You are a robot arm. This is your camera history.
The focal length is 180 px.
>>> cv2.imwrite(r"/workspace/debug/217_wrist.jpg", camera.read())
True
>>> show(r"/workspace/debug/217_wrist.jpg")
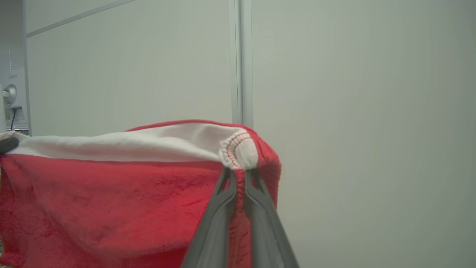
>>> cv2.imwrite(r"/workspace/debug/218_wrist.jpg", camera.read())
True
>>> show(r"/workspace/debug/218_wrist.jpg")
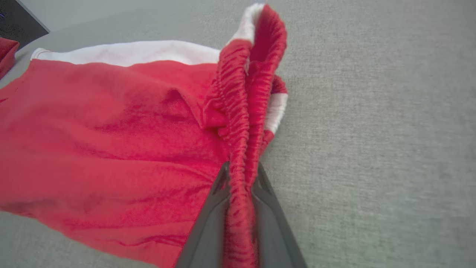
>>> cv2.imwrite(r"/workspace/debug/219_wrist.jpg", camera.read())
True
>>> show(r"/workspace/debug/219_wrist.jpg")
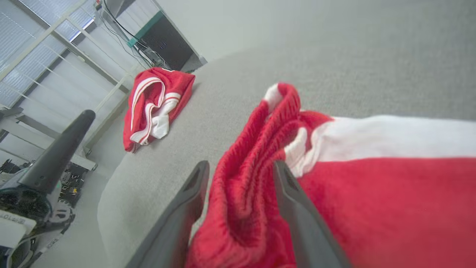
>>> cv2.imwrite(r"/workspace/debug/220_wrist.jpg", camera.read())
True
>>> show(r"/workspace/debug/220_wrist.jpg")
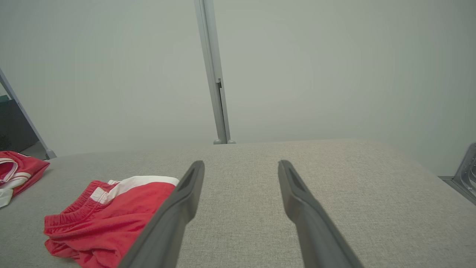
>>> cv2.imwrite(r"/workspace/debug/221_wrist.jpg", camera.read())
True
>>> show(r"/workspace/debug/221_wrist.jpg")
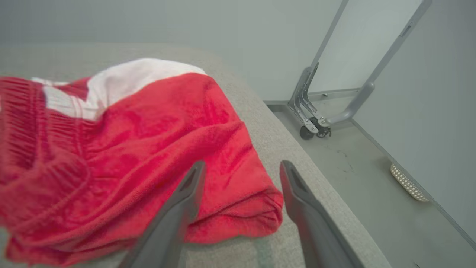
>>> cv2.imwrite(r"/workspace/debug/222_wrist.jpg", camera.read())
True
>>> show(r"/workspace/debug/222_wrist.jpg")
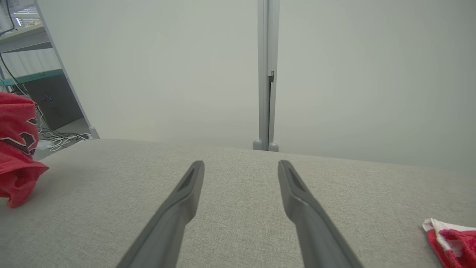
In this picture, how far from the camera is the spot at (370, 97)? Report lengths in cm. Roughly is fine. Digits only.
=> 55
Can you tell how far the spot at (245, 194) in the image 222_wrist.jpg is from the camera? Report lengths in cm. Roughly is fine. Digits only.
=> 30
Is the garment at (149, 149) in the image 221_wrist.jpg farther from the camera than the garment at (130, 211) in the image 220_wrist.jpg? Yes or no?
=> No
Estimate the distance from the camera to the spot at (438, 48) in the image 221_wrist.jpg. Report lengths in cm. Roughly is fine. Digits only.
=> 55
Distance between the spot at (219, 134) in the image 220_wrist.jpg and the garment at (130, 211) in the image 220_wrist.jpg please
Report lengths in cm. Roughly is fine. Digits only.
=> 61
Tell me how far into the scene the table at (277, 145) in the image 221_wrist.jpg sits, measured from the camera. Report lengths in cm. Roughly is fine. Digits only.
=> 20
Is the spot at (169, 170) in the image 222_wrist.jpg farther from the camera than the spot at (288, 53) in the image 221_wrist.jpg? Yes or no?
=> No
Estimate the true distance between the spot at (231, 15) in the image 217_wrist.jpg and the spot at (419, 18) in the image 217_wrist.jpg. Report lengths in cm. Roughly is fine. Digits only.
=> 47
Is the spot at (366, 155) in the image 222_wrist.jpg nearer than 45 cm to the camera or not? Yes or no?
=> No
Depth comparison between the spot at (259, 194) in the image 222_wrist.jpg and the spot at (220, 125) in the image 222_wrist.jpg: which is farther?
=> spot at (220, 125) in the image 222_wrist.jpg
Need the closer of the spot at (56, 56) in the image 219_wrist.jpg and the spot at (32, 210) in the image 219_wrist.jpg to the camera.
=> spot at (32, 210) in the image 219_wrist.jpg
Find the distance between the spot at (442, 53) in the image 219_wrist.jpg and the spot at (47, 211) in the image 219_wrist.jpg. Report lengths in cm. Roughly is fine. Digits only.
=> 35
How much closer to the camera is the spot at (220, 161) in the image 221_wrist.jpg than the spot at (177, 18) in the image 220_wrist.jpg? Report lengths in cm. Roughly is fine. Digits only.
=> 50
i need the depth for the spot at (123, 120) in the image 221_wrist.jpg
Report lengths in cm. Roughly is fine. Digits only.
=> 12
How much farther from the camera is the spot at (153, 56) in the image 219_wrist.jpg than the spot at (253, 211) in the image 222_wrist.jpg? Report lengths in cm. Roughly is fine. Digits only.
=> 162
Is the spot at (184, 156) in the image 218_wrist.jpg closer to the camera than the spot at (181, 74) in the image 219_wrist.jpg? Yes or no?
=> Yes
